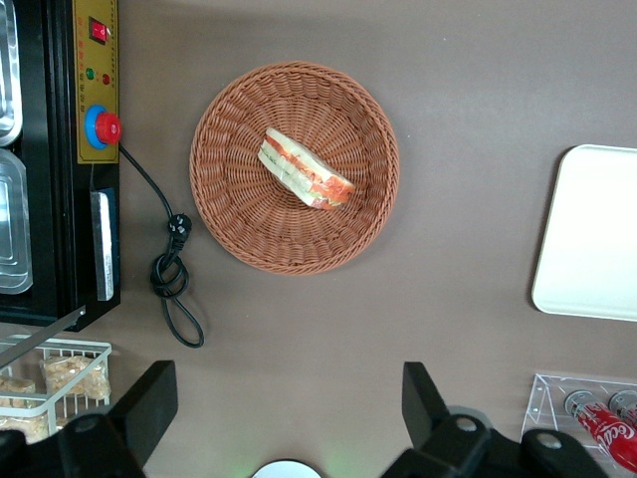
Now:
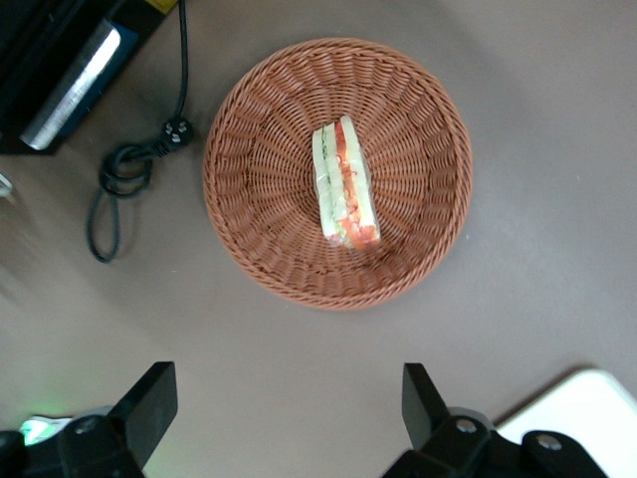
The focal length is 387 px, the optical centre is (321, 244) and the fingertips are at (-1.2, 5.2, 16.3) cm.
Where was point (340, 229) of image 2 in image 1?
[315, 194]
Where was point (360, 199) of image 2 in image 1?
[312, 167]
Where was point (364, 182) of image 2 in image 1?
[307, 156]
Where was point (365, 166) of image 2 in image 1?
[302, 147]
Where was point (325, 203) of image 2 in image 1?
[295, 187]
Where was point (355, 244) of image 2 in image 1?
[338, 199]
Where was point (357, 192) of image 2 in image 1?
[307, 165]
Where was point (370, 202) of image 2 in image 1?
[322, 165]
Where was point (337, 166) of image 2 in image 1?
[285, 161]
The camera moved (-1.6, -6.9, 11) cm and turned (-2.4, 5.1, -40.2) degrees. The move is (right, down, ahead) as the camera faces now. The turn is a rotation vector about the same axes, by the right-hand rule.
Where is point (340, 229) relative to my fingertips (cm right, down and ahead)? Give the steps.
Match in image 1: (315, 194)
Lens distortion: small
With the camera's turn undone = (315, 194) rotated by (2.4, -5.1, 40.2) degrees = (323, 175)
Shift in y = 175 - 229 = -54 px
Pixels from centre = 175 - 244 = -69 px
Depth = (focal length * move down - pixels from centre * move ahead) / shift = (387 * (-6.9) - (-69) * 11) / (-54) = (-2670.3 - (-759)) / (-54) = -1911.3 / (-54) = 35.4 cm
Right of the camera = (x - centre x) * depth / focal length = (340 - 321) * 35.4 / 387 = 1.7 cm
Down from the camera = (y - centre y) * depth / focal length = (229 - 244) * 35.4 / 387 = -1.4 cm
Offset = (right, down, depth) - fingertips = (1.7, -1.4, 35.4) - (-1.2, 5.2, 16.3) = (2.9, -6.6, 19.1) cm
If I closed now, would that point be between the fingertips? no
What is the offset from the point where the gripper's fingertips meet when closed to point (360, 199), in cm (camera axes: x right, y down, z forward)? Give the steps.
Match in image 1: (312, 167)
Lens distortion: small
With the camera's turn undone = (312, 167) rotated by (2.4, -5.1, 40.2) degrees = (338, 152)
Shift in y = 152 - 199 = -47 px
Pixels from centre = 152 - 244 = -92 px
Depth = (focal length * move down - pixels from centre * move ahead) / shift = (387 * (-6.9) - (-92) * 11) / (-47) = (-2670.3 - (-1012)) / (-47) = -1658.3 / (-47) = 35.3 cm
Right of the camera = (x - centre x) * depth / focal length = (360 - 321) * 35.3 / 387 = 3.6 cm
Down from the camera = (y - centre y) * depth / focal length = (199 - 244) * 35.3 / 387 = -4.1 cm
Offset = (right, down, depth) - fingertips = (3.6, -4.1, 35.3) - (-1.2, 5.2, 16.3) = (4.8, -9.3, 19.0) cm
If I closed now, would that point be between the fingertips? no
